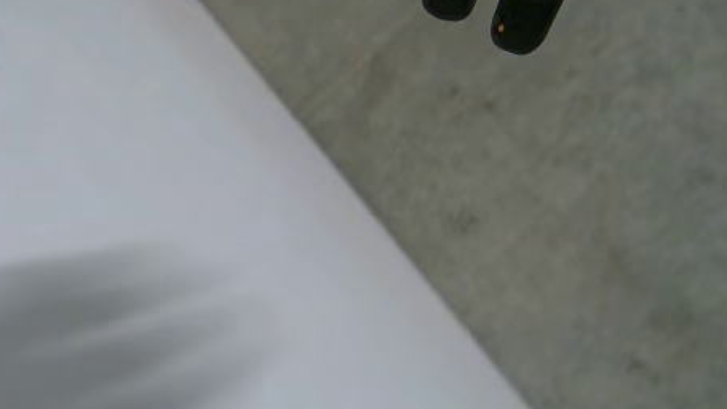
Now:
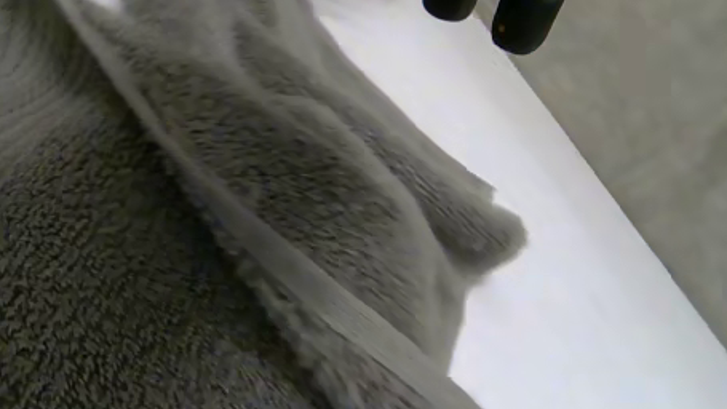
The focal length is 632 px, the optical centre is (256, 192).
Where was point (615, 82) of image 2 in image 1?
[293, 22]
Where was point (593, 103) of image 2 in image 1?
[277, 42]
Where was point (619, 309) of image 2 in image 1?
[285, 208]
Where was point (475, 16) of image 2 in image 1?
out of view
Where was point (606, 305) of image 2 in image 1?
[270, 204]
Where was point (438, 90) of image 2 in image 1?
[102, 17]
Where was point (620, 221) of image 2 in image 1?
[305, 144]
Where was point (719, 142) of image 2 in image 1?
[375, 67]
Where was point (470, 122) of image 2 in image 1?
[138, 48]
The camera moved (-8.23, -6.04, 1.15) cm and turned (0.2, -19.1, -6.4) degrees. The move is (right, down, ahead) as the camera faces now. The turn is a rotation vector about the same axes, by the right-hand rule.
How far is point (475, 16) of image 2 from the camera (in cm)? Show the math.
Same point in image 1: out of view, so can't triangulate
Depth ≈ 77.2 cm
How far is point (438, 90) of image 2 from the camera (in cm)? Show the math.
Same point in image 1: (102, 17)
Lens distortion: small
Corrected for the turn = (102, 17) rotated by (-0.2, 19.1, 6.4) degrees = (335, 19)
Parallax in x = 335 - 438 = -103 px
Pixels from centre = 335 - 256 = 79 px
Depth = (focal length × move right - pixels from centre × move ahead) / parallax = (632 × (-8.23) - 79 × 1.15) / (-103) = (-5201.36 - 90.85) / (-103) = -5292.21 / (-103) = 51.4 cm
